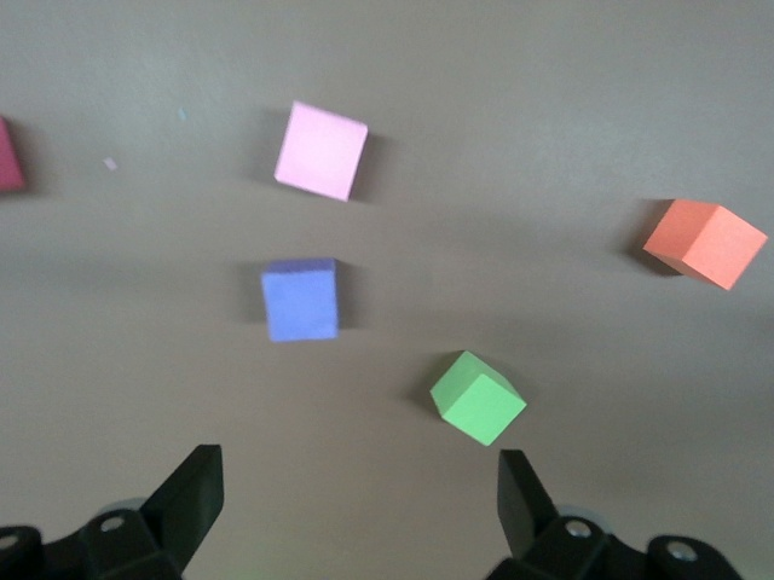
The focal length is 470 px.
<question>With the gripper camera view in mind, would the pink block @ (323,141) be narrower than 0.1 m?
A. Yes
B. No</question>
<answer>A. Yes</answer>
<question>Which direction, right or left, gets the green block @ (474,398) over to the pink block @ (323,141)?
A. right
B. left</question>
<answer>B. left</answer>
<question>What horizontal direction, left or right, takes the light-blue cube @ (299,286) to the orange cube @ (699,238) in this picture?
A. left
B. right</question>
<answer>B. right</answer>
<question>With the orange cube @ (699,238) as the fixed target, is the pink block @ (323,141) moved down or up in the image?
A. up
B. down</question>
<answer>B. down</answer>
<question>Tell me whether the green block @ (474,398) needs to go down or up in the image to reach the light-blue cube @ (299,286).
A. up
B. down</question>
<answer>A. up</answer>
